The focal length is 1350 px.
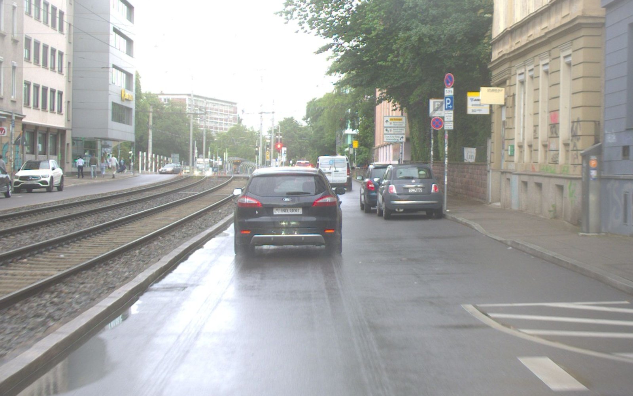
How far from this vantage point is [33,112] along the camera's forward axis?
260 ft

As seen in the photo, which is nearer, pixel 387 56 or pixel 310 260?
pixel 310 260

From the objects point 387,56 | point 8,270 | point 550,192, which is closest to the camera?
point 8,270

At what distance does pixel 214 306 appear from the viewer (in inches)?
584

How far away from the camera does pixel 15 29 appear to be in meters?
73.6

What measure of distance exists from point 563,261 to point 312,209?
398cm

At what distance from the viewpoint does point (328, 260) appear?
21385mm

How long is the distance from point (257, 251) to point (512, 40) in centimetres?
2251

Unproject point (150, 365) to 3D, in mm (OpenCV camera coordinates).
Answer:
(-1296, 1300, 10606)

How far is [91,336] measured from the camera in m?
12.3

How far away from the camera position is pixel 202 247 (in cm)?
2388

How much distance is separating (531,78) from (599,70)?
9.28m

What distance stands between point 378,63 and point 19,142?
87.3 ft

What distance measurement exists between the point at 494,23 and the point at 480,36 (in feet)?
1.95

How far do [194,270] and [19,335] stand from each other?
736 centimetres

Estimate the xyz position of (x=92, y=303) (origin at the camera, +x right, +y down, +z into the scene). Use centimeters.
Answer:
(-244, 114, 1482)

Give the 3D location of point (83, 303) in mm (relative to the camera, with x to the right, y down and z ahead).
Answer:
(-2541, 1138, 14783)

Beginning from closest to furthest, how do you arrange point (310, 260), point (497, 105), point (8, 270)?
point (8, 270), point (310, 260), point (497, 105)

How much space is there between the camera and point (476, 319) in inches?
532

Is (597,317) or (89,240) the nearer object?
(597,317)

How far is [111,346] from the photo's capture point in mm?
11749

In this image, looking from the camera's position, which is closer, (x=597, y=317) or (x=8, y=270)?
(x=597, y=317)

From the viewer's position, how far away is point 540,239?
24.2 metres
